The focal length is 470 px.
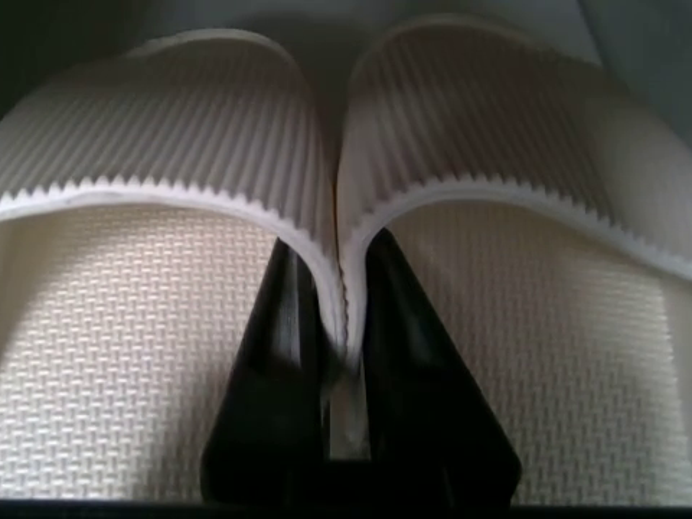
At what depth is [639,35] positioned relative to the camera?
0.222 meters

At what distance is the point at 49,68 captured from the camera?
0.687 ft

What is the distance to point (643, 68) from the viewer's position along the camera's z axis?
22.1 centimetres

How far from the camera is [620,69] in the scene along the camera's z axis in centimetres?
23.3
